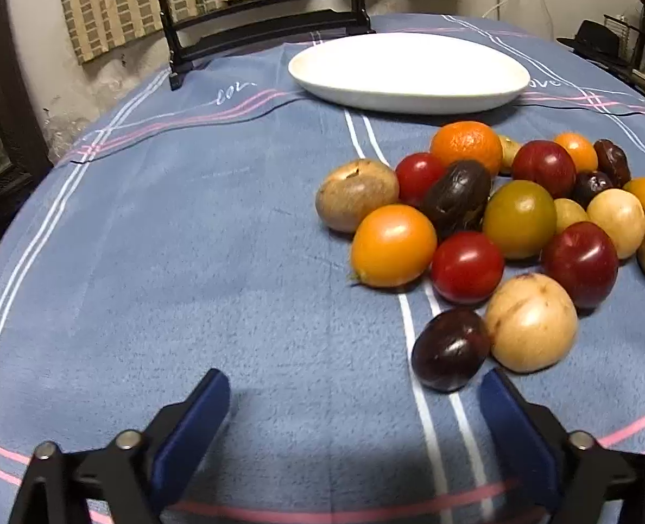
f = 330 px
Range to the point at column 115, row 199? 246 millimeters
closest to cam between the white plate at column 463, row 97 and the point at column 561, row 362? The point at column 561, row 362
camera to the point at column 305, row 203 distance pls 199 millimeters
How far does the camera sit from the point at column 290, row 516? 87 millimeters
